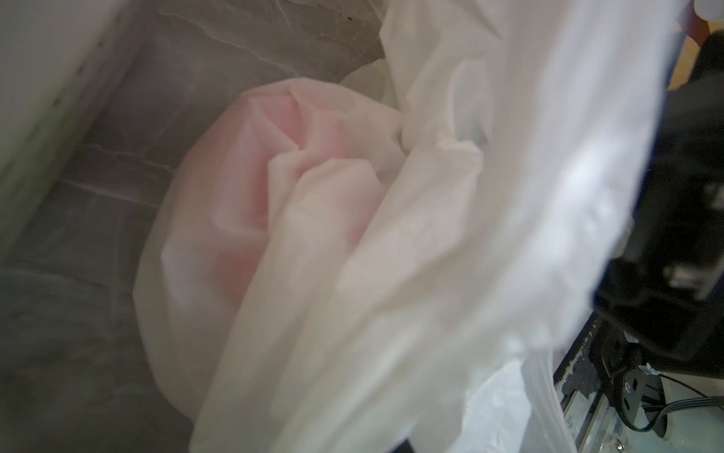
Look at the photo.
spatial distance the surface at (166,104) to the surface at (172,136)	0.016 m.
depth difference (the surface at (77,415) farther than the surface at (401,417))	0.023 m.
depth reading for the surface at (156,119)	0.119 m.
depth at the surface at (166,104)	0.122 m.
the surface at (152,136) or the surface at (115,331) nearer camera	The surface at (115,331).
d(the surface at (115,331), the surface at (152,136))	0.078 m.
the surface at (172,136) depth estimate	0.120 m.
